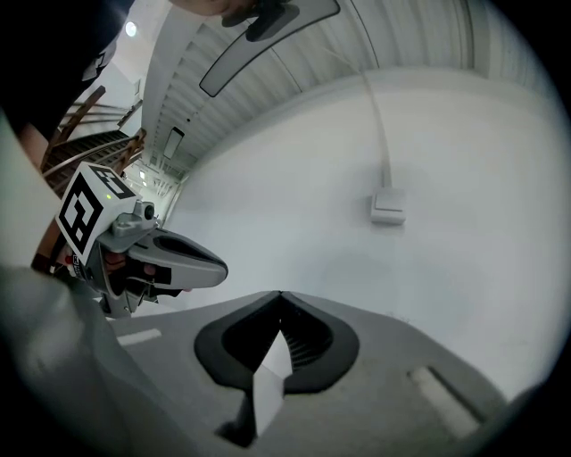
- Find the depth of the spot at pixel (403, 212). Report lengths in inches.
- Around 9.8 inches.
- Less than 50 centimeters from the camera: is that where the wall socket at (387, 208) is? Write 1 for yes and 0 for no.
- 1
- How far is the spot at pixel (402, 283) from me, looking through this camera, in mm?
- Around 226 millimeters.
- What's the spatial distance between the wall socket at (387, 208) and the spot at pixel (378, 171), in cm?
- Around 16.5 centimeters.
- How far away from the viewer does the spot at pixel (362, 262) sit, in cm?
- Around 29.9 centimeters.
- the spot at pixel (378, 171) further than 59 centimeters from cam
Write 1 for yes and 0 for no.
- 0
